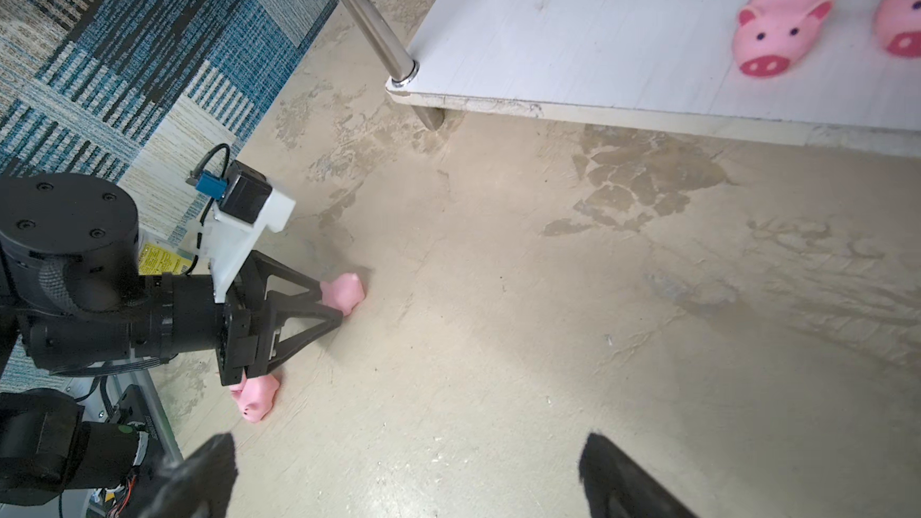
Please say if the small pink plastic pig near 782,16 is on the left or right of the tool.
right

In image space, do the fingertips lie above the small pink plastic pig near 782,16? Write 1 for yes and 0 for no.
0

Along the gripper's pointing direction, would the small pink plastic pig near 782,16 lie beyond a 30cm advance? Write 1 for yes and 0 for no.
0

